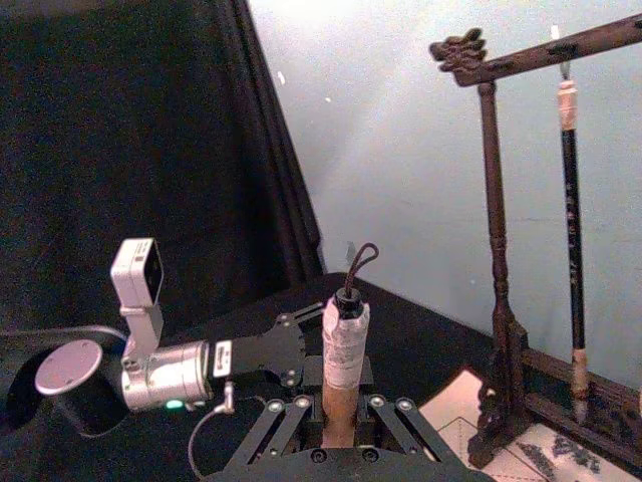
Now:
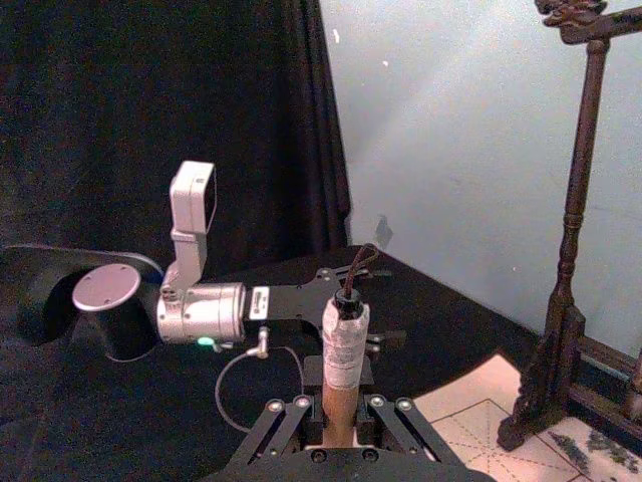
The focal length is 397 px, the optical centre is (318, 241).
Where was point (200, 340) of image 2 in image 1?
[168, 404]
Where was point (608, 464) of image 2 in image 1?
[572, 467]
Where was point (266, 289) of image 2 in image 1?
[228, 343]
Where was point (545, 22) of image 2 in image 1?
[441, 68]
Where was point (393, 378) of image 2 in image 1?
hidden
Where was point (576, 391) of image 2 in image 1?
[531, 401]
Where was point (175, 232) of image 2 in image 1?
[123, 309]
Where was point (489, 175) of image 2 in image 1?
[435, 196]
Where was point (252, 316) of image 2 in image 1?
[216, 373]
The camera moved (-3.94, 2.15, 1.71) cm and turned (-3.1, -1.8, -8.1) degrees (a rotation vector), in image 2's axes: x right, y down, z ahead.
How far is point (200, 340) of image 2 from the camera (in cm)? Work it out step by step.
Same point in image 1: (168, 404)
Lens distortion: small
Without the rotation = (168, 404) rotated by (3.1, 1.8, 8.1) degrees = (165, 357)
Disparity in x = 165 - 200 = -35 px
Pixels from centre = 165 - 318 = -153 px
Depth = (focal length * move right - pixels from centre * move ahead) / disparity = (397 * (-3.94) - (-153) * 1.71) / (-35) = (-1564.18 - (-261.63)) / (-35) = -1302.55 / (-35) = 37.2 cm
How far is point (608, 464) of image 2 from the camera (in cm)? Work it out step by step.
Same point in image 1: (572, 467)
Lens distortion: small
Without the rotation = (572, 467) rotated by (3.1, 1.8, 8.1) degrees = (549, 477)
Disparity in x = 549 - 608 = -59 px
Pixels from centre = 549 - 318 = 231 px
Depth = (focal length * move right - pixels from centre * move ahead) / disparity = (397 * (-3.94) - 231 * 1.71) / (-59) = (-1564.18 - 395.01) / (-59) = -1959.19 / (-59) = 33.2 cm
